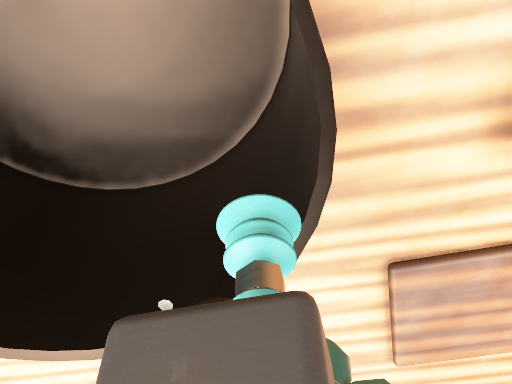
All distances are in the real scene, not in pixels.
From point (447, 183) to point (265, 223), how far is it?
0.921 ft

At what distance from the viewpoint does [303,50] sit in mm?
209

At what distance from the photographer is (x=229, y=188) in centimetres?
29.9

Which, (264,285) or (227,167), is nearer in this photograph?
(264,285)

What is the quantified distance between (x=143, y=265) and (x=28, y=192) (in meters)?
0.11

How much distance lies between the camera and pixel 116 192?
0.35m

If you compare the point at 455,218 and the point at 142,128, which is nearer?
the point at 142,128

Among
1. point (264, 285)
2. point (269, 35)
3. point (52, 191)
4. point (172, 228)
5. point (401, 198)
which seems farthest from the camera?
point (401, 198)

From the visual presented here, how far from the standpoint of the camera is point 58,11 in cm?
26.6

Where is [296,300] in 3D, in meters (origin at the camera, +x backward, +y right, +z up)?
(-0.064, 0.006, -0.015)

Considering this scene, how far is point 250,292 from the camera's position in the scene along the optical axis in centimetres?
10.9

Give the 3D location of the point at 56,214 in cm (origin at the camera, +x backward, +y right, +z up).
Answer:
(-32.6, -14.1, -1.6)

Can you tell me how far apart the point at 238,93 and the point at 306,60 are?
0.372 feet

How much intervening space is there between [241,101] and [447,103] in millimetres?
141

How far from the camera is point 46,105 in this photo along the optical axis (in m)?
0.31

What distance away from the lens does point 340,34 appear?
28.2cm

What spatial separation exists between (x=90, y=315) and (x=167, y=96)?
0.474 ft

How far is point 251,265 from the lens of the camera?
0.382 ft

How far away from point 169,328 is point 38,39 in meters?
0.27

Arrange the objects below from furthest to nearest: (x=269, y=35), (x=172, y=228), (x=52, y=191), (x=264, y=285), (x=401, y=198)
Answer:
(x=401, y=198)
(x=52, y=191)
(x=172, y=228)
(x=269, y=35)
(x=264, y=285)

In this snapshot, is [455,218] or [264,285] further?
[455,218]

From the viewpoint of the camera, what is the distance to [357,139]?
33.3 cm

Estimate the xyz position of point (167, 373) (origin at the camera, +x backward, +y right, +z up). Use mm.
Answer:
(-60, -12, -24)
